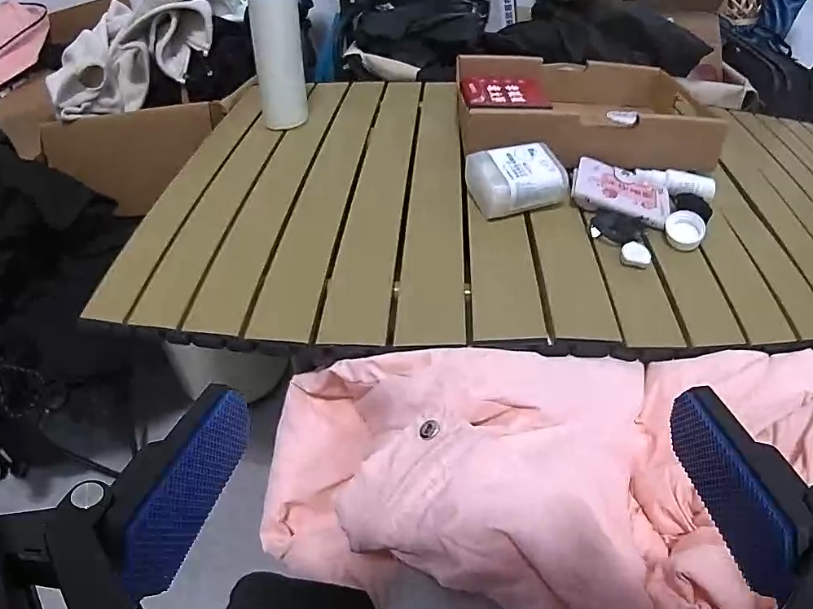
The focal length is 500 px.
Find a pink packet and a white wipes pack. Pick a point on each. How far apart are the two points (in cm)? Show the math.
Pink packet: at (620, 192), depth ≈ 48.4 cm
White wipes pack: at (516, 177), depth ≈ 44.6 cm
Gap in the image plane ≈ 11.1 cm
Depth gap = 48.4 - 44.6 = 3.8 cm
Straight-line distance = √(gap in the image plane² + depth gap²) = √(11.1² + 3.8²) = 11.7 cm
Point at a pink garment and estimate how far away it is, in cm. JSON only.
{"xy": [582, 500], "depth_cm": 22.1}
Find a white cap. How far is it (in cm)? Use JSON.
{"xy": [684, 227], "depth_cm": 45.0}
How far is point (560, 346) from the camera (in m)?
0.355
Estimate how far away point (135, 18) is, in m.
0.654
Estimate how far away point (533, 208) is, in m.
0.471
